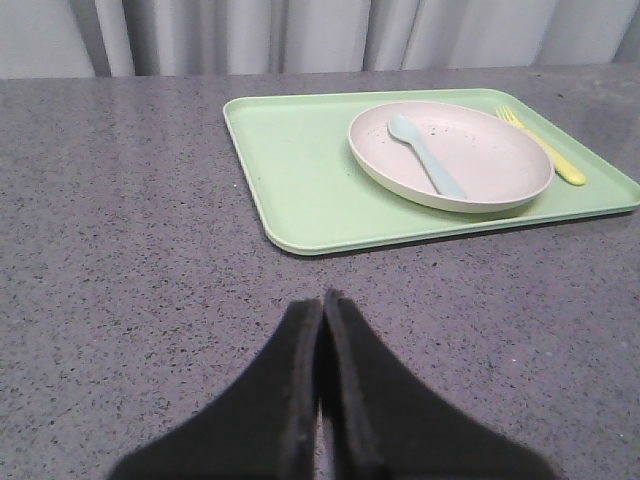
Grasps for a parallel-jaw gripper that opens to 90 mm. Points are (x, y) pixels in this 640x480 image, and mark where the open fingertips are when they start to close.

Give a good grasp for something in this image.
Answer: [[388, 171], [461, 169]]

